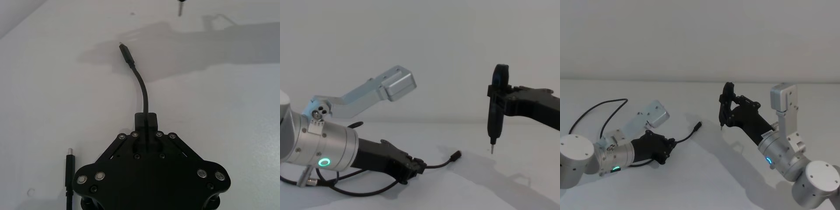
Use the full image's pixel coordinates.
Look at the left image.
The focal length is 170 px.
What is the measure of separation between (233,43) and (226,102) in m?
0.10

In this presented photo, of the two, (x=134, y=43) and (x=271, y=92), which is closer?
(x=271, y=92)

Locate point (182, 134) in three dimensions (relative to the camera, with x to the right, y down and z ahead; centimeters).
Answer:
(4.9, 3.3, 19.7)

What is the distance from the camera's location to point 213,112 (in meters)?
0.20

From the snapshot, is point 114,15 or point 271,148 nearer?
point 271,148

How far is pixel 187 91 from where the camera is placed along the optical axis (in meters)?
0.22

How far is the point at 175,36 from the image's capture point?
27.2cm

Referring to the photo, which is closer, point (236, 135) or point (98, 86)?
point (236, 135)

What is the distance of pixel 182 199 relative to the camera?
9.0cm

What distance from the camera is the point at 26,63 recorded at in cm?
30.9

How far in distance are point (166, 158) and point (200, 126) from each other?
96 millimetres

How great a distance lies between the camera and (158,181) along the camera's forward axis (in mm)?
100

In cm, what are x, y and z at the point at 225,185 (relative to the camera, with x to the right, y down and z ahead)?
(5.0, 4.7, 10.0)

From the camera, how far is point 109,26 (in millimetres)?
318

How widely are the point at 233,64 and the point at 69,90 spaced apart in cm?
23.5

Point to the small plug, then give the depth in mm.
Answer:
[123, 49], 263 mm

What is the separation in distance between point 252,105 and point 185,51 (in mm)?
117

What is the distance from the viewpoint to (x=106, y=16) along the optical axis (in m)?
0.34
